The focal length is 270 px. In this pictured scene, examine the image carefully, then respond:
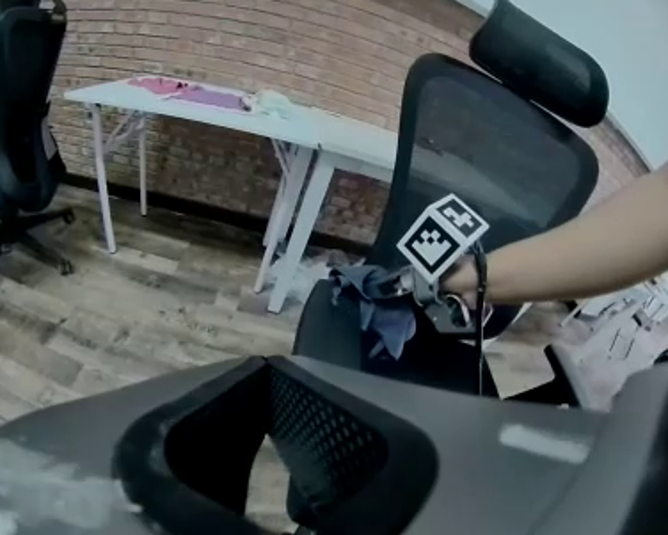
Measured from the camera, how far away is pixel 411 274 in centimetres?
36.6

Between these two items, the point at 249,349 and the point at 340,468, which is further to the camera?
the point at 249,349

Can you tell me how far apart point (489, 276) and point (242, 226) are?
136.4 cm

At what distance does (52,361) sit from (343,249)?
1.513 meters

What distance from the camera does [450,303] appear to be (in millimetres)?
350

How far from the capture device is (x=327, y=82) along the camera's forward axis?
1.018m

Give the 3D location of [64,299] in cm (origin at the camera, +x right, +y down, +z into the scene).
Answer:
(-101.9, 17.4, 71.6)

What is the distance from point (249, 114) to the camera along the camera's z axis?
667mm

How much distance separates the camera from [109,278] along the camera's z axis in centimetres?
87.8

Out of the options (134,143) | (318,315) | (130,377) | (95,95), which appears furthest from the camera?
(134,143)

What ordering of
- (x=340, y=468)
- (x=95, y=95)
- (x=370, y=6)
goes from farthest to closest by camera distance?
(x=370, y=6)
(x=95, y=95)
(x=340, y=468)

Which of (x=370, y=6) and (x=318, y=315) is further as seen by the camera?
(x=370, y=6)

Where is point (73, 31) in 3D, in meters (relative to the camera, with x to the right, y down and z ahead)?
(-1.185, -1.124, 0.570)

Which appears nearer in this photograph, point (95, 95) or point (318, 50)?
point (95, 95)

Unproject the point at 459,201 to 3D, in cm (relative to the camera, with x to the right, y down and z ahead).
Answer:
(16.7, -8.1, 34.5)

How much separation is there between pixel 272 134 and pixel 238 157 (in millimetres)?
683

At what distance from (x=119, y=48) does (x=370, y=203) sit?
152.1cm

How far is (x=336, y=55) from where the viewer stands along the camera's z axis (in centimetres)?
94.8

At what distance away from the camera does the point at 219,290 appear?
110.1cm

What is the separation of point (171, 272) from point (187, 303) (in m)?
0.185

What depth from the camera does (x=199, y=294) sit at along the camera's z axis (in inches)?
41.03

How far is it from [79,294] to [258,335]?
0.757 m

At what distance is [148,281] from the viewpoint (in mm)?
962
